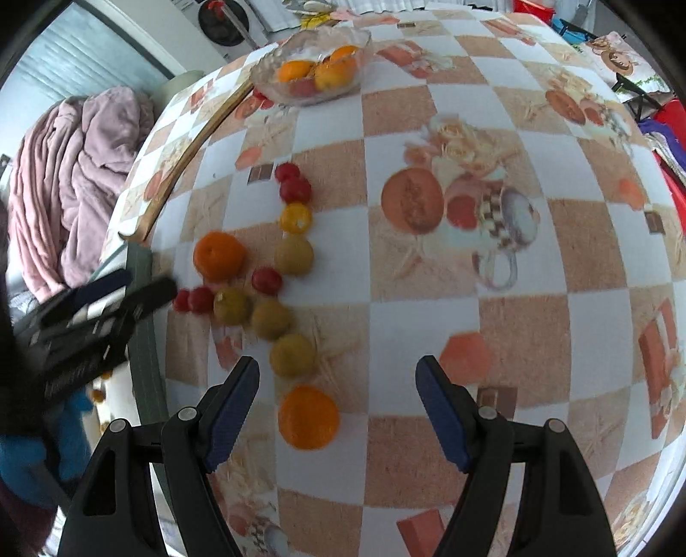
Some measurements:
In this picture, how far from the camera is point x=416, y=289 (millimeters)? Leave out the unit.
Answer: 148
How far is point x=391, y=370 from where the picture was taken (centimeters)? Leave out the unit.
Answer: 14.3
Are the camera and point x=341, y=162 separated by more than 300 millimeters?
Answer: No.
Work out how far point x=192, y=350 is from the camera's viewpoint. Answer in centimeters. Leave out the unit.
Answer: 19.5
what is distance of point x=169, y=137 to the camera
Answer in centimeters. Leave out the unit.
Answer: 30.8
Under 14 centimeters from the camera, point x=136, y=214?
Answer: No.
